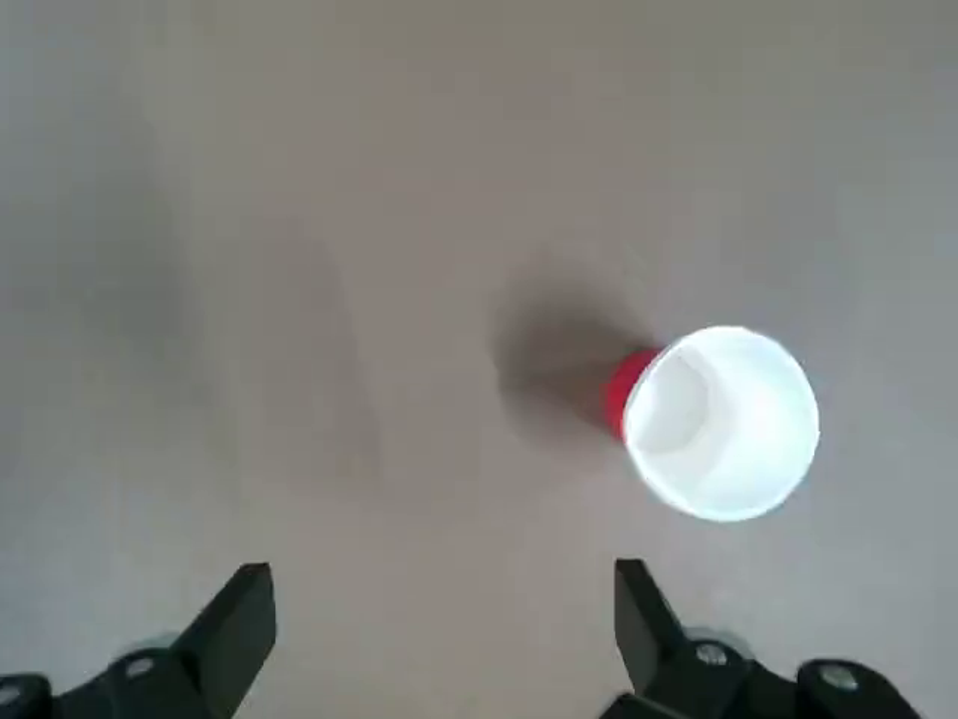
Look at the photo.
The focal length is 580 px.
From the fingertips, the distance to the red cup comes to 14.7 cm.
